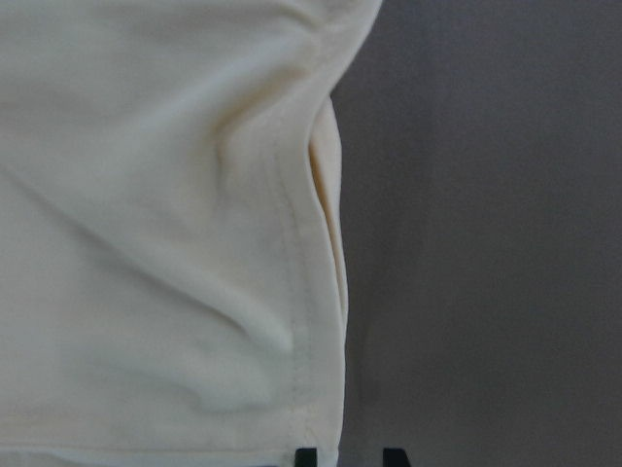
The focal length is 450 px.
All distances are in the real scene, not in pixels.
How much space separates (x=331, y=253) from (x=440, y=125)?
2.59 inches

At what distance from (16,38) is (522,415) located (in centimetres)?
25.4

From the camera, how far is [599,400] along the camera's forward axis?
19.0cm

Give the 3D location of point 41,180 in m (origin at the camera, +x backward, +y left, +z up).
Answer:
(-0.177, 0.107, 0.020)

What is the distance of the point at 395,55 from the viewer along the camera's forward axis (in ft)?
0.562

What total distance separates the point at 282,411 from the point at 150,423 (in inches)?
2.15

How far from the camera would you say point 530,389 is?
18.8 centimetres

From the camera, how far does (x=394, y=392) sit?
18.3 centimetres

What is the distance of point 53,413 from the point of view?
0.183m

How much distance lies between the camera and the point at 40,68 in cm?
17.5

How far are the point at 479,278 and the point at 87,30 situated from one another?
0.182 metres

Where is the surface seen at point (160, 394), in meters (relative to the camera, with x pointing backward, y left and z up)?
(-0.181, 0.061, -0.065)

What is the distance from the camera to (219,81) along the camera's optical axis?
17.5 centimetres

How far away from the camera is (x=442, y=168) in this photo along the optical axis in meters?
0.177

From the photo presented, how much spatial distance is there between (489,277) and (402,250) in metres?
0.037

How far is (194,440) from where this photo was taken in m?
0.182

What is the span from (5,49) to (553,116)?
0.216 metres

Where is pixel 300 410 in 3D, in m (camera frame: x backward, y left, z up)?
(-0.179, 0.005, -0.071)
